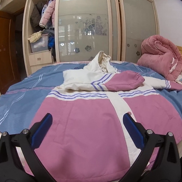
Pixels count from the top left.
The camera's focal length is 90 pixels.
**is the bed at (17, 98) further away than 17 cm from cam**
Yes

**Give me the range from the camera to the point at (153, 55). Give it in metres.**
About 0.771 m

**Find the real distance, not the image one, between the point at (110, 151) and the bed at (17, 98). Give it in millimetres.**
About 430 mm

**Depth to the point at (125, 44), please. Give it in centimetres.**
About 110.9 cm

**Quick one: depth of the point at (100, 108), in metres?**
About 0.255 m

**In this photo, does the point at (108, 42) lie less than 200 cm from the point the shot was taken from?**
Yes

